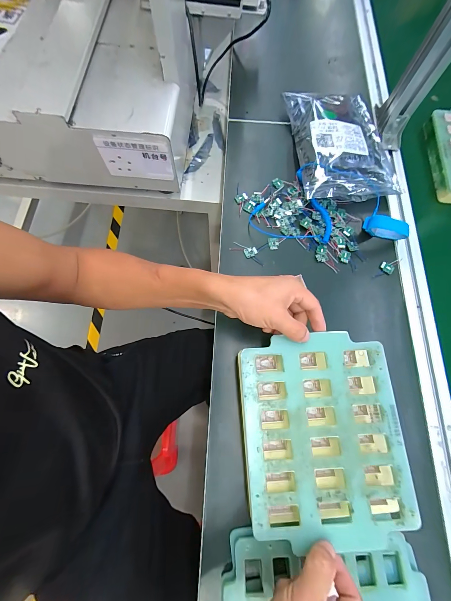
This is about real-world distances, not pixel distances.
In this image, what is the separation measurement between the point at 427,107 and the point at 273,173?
1.490ft

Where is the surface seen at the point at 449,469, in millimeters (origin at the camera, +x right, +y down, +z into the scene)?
(294, 221, 334)

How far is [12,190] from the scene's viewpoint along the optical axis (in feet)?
1.828

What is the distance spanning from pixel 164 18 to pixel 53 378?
678 mm

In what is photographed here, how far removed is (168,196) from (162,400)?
1.387 ft

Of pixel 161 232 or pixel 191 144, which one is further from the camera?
pixel 161 232

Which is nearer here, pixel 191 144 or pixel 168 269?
pixel 168 269

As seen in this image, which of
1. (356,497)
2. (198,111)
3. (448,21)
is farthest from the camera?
(198,111)

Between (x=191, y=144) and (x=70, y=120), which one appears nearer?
(x=70, y=120)

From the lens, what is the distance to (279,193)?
1.474 feet

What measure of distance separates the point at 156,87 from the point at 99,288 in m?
0.379

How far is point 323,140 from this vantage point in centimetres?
44.6

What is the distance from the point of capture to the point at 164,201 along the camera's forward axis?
1.845 feet

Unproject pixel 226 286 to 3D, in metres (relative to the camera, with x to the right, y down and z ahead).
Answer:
(0.001, -0.016, 0.293)

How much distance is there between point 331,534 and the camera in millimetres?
267

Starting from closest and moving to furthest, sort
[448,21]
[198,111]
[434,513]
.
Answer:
[434,513] < [448,21] < [198,111]

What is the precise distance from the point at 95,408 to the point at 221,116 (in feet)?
2.230

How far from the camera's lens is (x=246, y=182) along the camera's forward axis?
459mm

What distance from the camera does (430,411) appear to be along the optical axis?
1.169 ft

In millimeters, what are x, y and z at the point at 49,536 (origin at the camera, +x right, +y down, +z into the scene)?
(-174, 233, 251)

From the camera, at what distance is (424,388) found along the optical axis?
1.205 feet

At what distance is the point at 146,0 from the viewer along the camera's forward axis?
0.471 meters

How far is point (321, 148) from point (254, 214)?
0.161m
